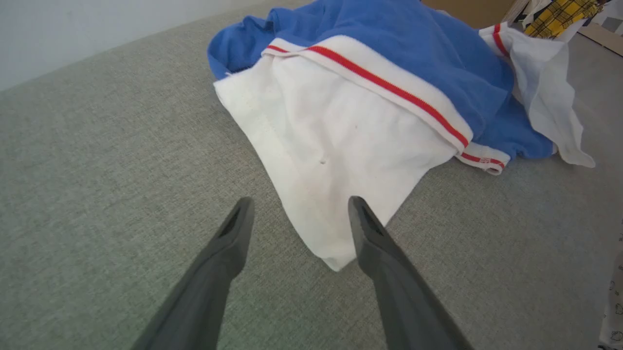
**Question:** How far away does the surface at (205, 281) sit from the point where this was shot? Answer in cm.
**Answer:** 6 cm

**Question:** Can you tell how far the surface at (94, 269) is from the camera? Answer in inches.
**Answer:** 4 in

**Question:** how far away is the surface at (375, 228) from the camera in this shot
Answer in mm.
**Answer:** 87 mm

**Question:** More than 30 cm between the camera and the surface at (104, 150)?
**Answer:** Nope

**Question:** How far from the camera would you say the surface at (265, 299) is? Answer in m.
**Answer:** 0.12 m

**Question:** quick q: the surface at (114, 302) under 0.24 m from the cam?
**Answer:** Yep

